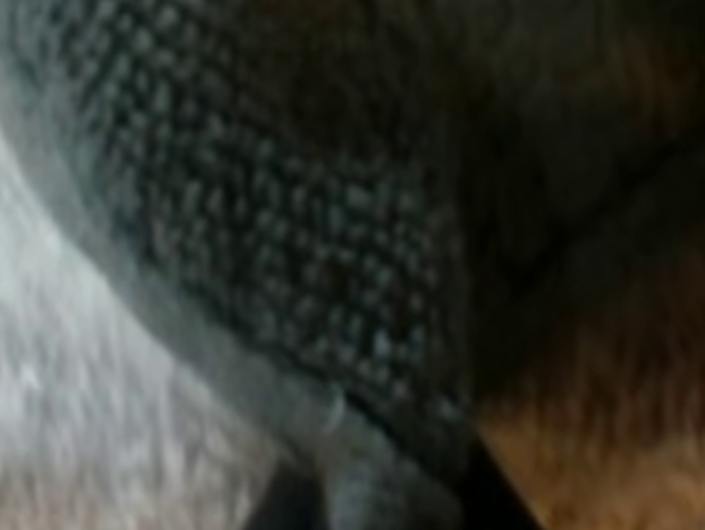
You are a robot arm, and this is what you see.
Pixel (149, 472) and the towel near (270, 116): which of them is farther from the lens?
Pixel (149, 472).
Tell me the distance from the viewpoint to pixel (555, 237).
About 12.5 centimetres.
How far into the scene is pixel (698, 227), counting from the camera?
About 12.3 centimetres.
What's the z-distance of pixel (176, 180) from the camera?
About 11.0 centimetres.
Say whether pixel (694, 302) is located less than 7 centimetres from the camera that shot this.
No.
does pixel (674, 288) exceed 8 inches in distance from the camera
No.
